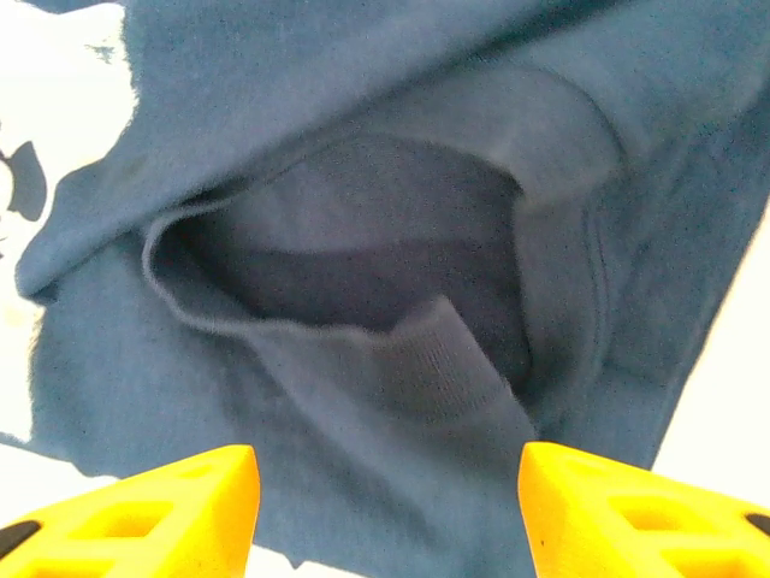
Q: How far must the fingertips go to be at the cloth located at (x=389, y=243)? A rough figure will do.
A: The gap is 8 cm.
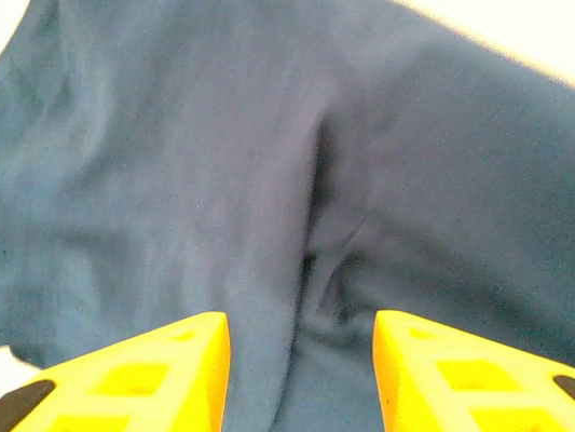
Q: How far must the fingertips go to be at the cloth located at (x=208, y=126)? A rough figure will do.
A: The gap is 12 cm.
